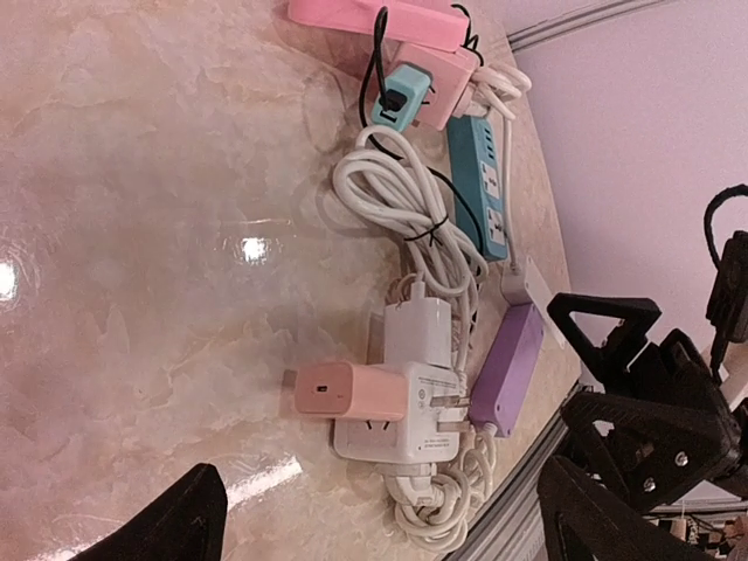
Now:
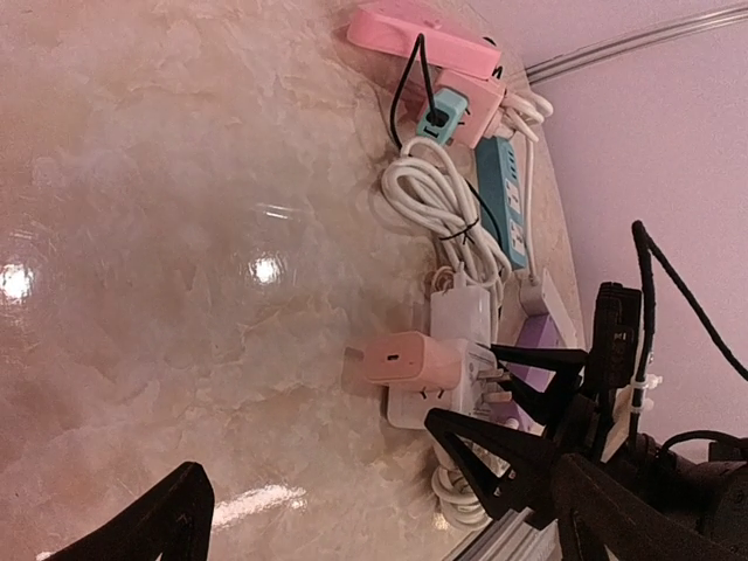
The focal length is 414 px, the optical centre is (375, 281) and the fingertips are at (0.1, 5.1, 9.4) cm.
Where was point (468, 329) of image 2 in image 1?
[423, 347]
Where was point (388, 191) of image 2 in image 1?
[340, 189]
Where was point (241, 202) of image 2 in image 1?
[159, 224]
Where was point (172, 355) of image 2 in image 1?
[92, 407]
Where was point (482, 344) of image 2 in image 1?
[438, 364]
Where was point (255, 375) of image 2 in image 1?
[187, 416]
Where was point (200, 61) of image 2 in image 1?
[108, 64]
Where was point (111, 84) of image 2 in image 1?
[4, 109]
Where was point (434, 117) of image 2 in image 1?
[387, 101]
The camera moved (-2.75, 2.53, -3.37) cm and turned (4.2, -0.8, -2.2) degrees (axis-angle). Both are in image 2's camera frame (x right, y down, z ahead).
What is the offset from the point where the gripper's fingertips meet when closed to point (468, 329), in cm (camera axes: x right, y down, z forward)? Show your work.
In image 1: (423, 347)
Lens distortion: small
Corrected for the turn = (423, 347) rotated by (-4.2, 0.8, 2.2) degrees = (426, 381)
Shift in y = 381 - 329 = 52 px
Pixels from centre = 381 - 281 = 100 px
Depth = (focal length * move down - pixels from centre * move ahead) / shift = (414 * 2.53 - 100 * (-3.37)) / 52 = (1047.42 - (-337)) / 52 = 1384.42 / 52 = 26.6 cm
Right of the camera = (x - centre x) * depth / focal length = (468 - 375) * 26.6 / 414 = 6.0 cm
Down from the camera = (y - centre y) * depth / focal length = (329 - 281) * 26.6 / 414 = 3.1 cm
Offset = (right, down, depth) - fingertips = (6.0, 3.1, 26.6) - (0.1, 5.1, 9.4) = (5.9, -2.0, 17.2) cm
Would the fingertips close on that exact spot? no
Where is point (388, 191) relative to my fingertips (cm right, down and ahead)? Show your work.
In image 1: (340, 189)
Lens distortion: small
Corrected for the turn = (340, 189) rotated by (-4.2, 0.8, 2.2) degrees = (349, 219)
Shift in x = 349 - 388 = -39 px
Pixels from centre = 349 - 375 = -26 px
Depth = (focal length * move right - pixels from centre * move ahead) / shift = (414 * (-2.75) - (-26) * (-3.37)) / (-39) = (-1138.5 - 87.62) / (-39) = -1226.12 / (-39) = 31.4 cm
Right of the camera: about 1.0 cm
Down from the camera: about -7.0 cm
Offset = (right, down, depth) - fingertips = (1.0, -7.0, 31.4) - (0.1, 5.1, 9.4) = (0.9, -12.1, 22.0) cm
Would the fingertips close on that exact spot? no
